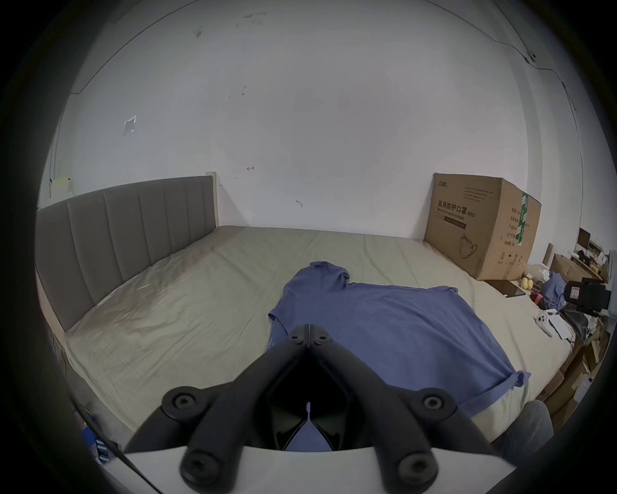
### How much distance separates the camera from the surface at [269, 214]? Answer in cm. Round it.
approx. 119 centimeters

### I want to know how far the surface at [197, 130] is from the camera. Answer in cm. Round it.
approx. 97 centimeters

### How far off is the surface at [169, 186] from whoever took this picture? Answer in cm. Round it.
approx. 66 centimeters

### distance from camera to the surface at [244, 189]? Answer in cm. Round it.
approx. 113 centimeters

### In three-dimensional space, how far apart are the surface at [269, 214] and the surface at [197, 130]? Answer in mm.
approx. 850 millimeters

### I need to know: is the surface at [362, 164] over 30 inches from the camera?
yes

